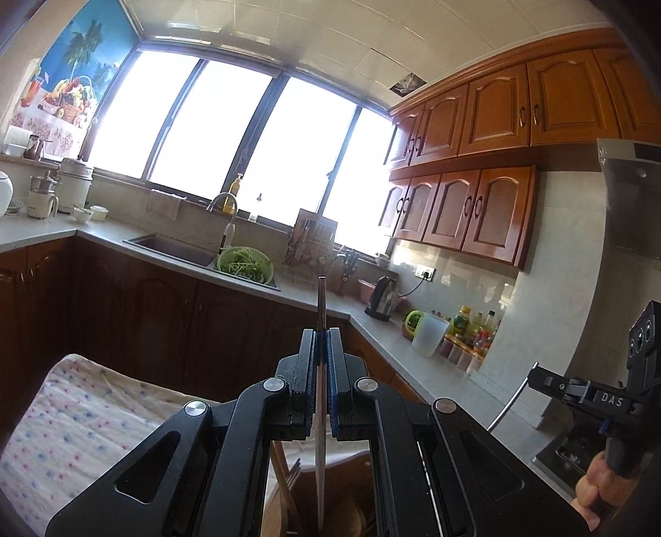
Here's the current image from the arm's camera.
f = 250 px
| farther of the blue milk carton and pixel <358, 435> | blue milk carton not found |
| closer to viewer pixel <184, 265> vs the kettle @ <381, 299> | pixel <184, 265> |
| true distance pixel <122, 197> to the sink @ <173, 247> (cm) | 58.1 |
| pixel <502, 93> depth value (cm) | 70.4 |
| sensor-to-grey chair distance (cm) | not in view |
